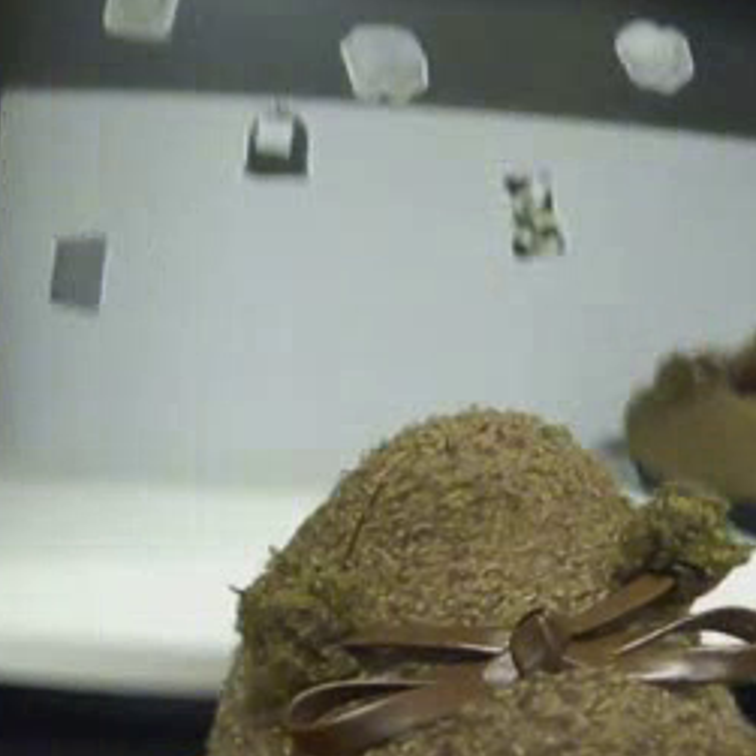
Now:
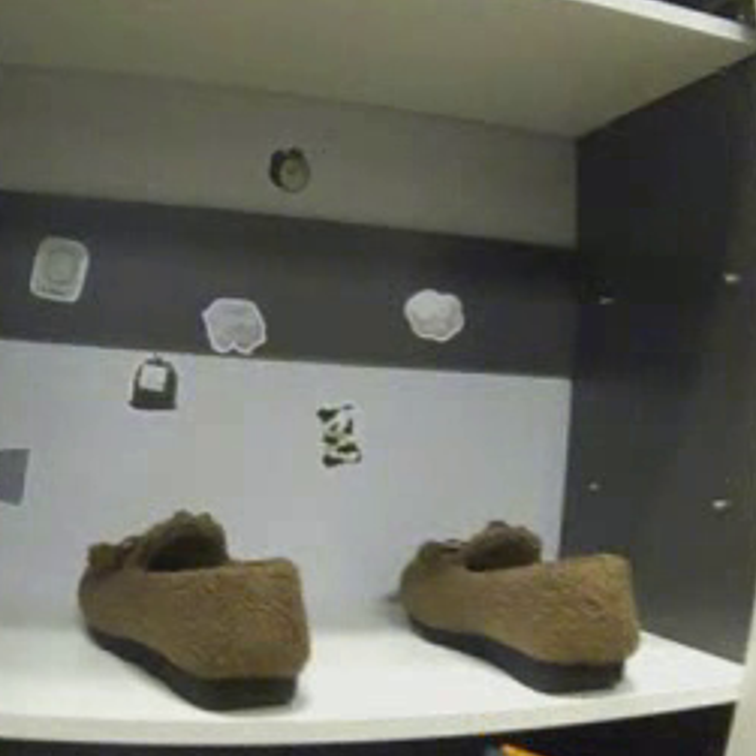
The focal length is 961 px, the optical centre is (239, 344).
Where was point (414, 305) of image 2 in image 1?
[626, 41]
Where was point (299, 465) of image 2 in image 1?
[482, 254]
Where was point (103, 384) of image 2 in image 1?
[208, 145]
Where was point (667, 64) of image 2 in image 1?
out of view
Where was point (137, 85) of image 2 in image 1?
out of view
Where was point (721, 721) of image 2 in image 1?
out of view
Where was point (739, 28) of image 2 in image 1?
out of view
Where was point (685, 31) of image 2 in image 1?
out of view
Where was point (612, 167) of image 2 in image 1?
out of view
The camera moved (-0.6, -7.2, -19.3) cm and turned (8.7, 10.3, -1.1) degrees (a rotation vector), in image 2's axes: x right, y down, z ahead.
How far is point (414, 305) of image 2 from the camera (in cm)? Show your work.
Same point in image 1: (626, 41)
Lens distortion: too large to triangulate
Estimated depth ≈ 73.3 cm
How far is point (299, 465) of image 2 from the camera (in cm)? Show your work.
Same point in image 1: (482, 254)
Lens distortion: too large to triangulate
Estimated depth ≈ 71.8 cm
